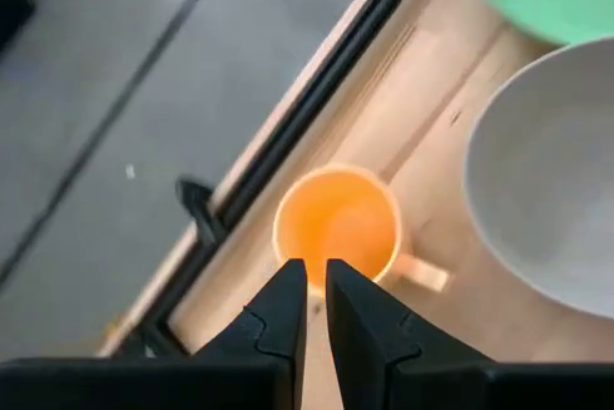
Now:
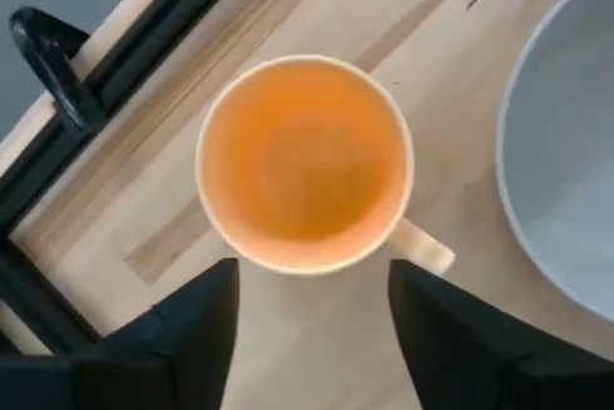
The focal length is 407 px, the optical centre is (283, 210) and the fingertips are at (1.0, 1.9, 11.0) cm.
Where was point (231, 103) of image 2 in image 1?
[290, 203]
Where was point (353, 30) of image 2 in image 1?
[378, 152]
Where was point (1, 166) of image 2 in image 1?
[163, 273]
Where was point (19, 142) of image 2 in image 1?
[174, 257]
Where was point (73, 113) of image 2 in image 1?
[207, 232]
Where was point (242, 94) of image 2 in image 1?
[300, 196]
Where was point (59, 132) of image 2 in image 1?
[198, 247]
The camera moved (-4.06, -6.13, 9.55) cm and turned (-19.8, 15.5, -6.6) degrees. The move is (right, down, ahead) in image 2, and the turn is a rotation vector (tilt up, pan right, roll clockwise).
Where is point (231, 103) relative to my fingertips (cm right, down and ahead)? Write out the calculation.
In image 1: (290, 203)
Lens distortion: small
With the camera's turn undone = (290, 203) rotated by (19.8, -15.5, 6.6) degrees = (183, 46)
Shift in y = 46 - 103 = -57 px
Pixels from centre = 46 - 210 = -164 px
Depth = (focal length · move down - pixels from centre · move ahead) / shift = (407 · (-6.13) - (-164) · 9.55) / (-57) = (-2494.91 - (-1566.2)) / (-57) = -928.71 / (-57) = 16.3 cm
Right of the camera = (x - centre x) · depth / focal length = (231 - 283) · 16.3 / 407 = -2.1 cm
Down from the camera = (y - centre y) · depth / focal length = (103 - 210) · 16.3 / 407 = -4.3 cm
Offset = (right, down, depth) - fingertips = (-2.1, -4.3, 16.3) - (1.0, 1.9, 11.0) = (-3.1, -6.2, 5.3) cm
Is that point where the fingertips would close? no
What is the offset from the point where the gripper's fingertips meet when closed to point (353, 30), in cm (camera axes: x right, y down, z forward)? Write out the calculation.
In image 1: (378, 152)
Lens distortion: small
With the camera's turn undone = (378, 152) rotated by (19.8, -15.5, 6.6) degrees = (285, 5)
Shift in x = 285 - 353 = -68 px
Pixels from centre = 285 - 283 = 2 px
Depth = (focal length · move right - pixels from centre · move ahead) / shift = (407 · (-4.06) - 2 · 9.55) / (-68) = (-1652.42 - 19.1) / (-68) = -1671.52 / (-68) = 24.6 cm
Right of the camera = (x - centre x) · depth / focal length = (353 - 283) · 24.6 / 407 = 4.2 cm
Down from the camera = (y - centre y) · depth / focal length = (30 - 210) · 24.6 / 407 = -10.9 cm
Offset = (right, down, depth) - fingertips = (4.2, -10.9, 24.6) - (1.0, 1.9, 11.0) = (3.2, -12.8, 13.6) cm
Is that point where the fingertips would close? no
